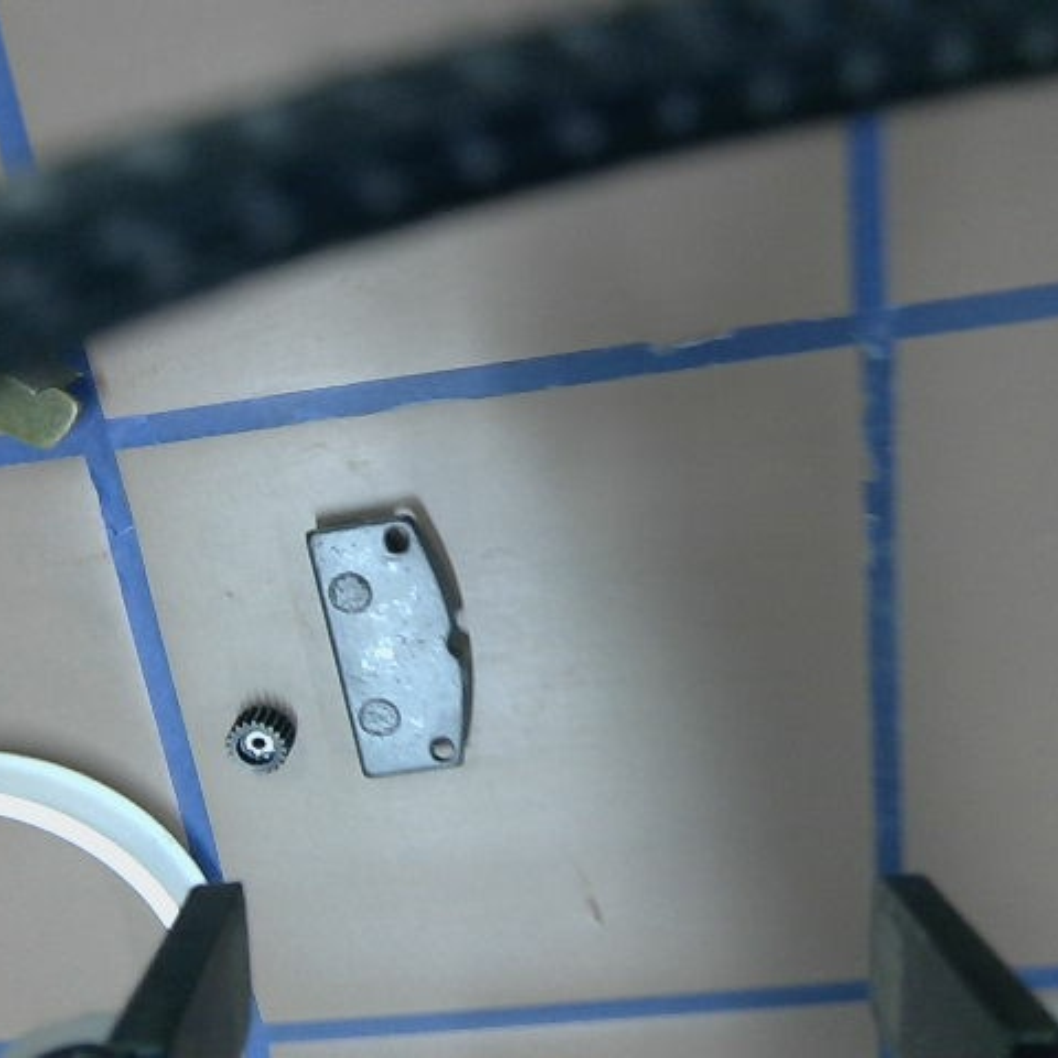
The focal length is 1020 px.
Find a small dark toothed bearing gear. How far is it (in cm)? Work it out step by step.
Position in the image: (263, 732)
Edge pixels: (247, 765), (277, 706)
Apparent span = √((277 − 247)² + (765 − 706)²) = 66 px
Actual span ≈ 2.3 cm
Distance from the camera = focal length × actual span / apparent span = 1020 × 2.3 / 66 = 35.5 cm
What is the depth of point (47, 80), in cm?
29.4
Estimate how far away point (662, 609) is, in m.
0.33
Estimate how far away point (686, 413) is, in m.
0.31
